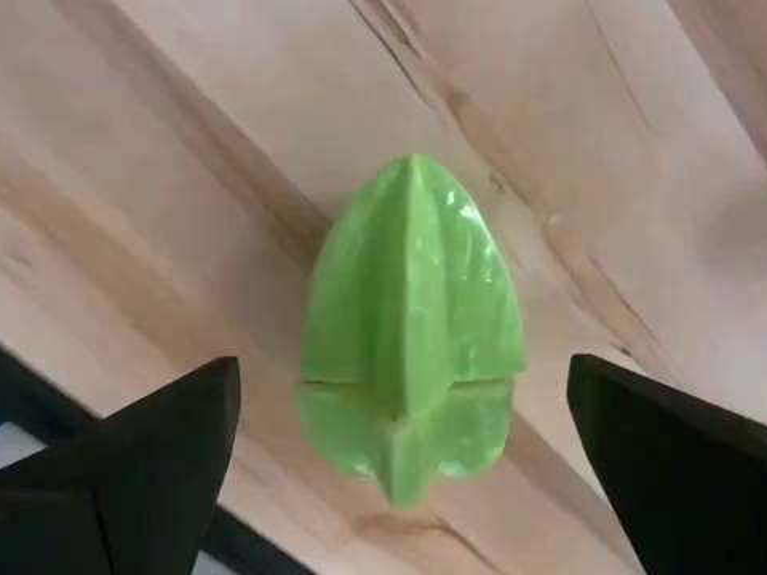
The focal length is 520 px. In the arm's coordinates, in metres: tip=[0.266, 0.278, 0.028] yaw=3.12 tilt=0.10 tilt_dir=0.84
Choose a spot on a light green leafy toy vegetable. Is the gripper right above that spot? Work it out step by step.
Light green leafy toy vegetable: at (413, 352)
Spot straight below the gripper: (412, 376)
Gap right in the image ≈ 0.000 m
Gap up in the image ≈ 0.009 m
Image right, in the arm's axes = (cos(yaw), sin(yaw)) = (cos(3.12), sin(3.12)) = (-1.000, 0.022)
Image up, in the arm's axes = (-sin(yaw), cos(yaw)) = (-0.022, -1.000)
Move = gap right × image right + gap up × image up = 0.000 × (-1.000, 0.022) + 0.009 × (-0.022, -1.000) = (0.000, -0.009) m
New position = tip + move = (0.266, 0.278) + (0.000, -0.009) = (0.266, 0.269) m
Length of the move = √(0.000² + (-0.009)²) = 0.009 m
Lined up (within 0.02 m)? 0.009 < 0.02, so yes
